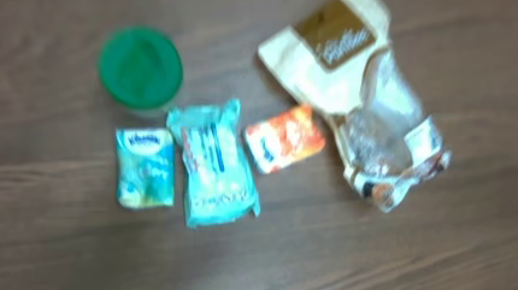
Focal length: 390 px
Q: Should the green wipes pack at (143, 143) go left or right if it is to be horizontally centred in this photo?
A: right
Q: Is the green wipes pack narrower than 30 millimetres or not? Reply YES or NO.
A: NO
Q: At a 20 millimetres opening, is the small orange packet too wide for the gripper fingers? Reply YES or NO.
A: YES
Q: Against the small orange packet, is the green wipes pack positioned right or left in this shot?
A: left
